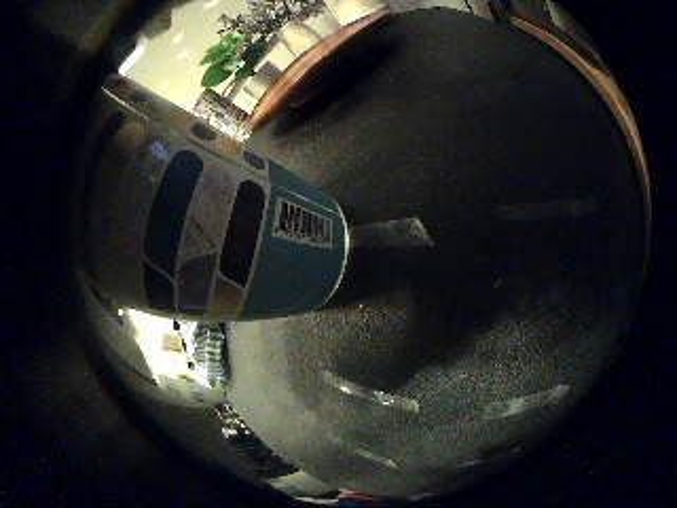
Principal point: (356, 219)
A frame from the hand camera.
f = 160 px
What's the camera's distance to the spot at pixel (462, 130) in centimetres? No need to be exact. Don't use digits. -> Six centimetres.
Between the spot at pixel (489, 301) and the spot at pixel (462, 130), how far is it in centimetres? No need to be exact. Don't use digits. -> Seven centimetres.
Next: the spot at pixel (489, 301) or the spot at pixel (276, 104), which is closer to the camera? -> The spot at pixel (489, 301).
